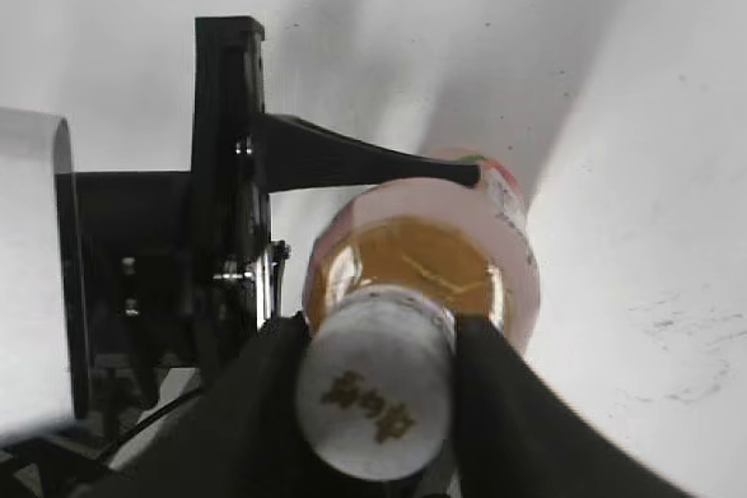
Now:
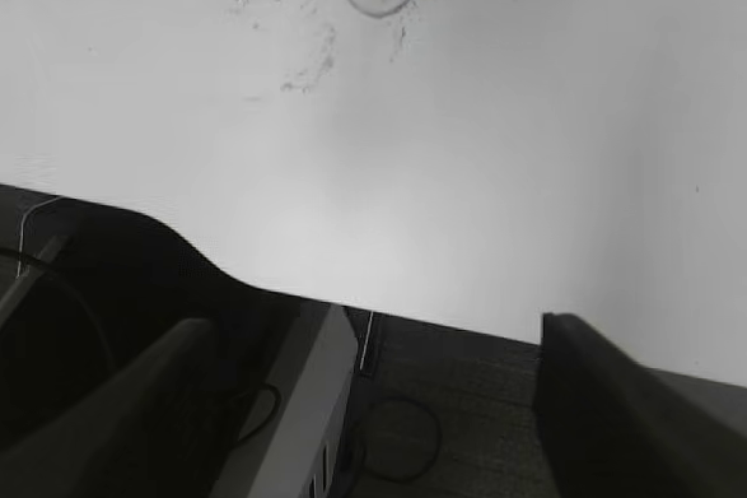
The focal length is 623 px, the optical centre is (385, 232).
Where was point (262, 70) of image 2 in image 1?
[655, 383]
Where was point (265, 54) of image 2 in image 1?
[661, 372]
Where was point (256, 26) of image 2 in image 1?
[662, 352]
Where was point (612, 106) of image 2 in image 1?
out of view
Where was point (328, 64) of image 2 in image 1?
[712, 392]
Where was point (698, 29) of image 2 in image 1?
out of view
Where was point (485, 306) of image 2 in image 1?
out of view
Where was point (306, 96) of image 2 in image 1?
[684, 408]
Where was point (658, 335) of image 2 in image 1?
out of view
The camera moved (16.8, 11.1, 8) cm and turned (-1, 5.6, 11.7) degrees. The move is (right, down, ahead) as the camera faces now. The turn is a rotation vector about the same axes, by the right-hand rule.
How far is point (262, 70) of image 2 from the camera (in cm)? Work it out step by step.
Same point in image 1: (655, 383)
Lens distortion: small
With the camera's turn undone = (655, 383) rotated by (1, -5.6, -11.7) degrees = (608, 317)
Shift in x = 608 - 262 = 346 px
Pixels from centre = 608 - 385 = 223 px
Depth = (focal length * move right - pixels from centre * move ahead) / shift = (623 * 16.8 - 223 * 8) / 346 = (10466.4 - 1784) / 346 = 8682.4 / 346 = 25.1 cm
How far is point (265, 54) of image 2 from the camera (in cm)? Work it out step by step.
Same point in image 1: (661, 372)
Lens distortion: small
With the camera's turn undone = (661, 372) rotated by (1, -5.6, -11.7) degrees = (611, 305)
Shift in x = 611 - 265 = 346 px
Pixels from centre = 611 - 385 = 226 px
Depth = (focal length * move right - pixels from centre * move ahead) / shift = (623 * 16.8 - 226 * 8) / 346 = (10466.4 - 1808) / 346 = 8658.4 / 346 = 25.0 cm
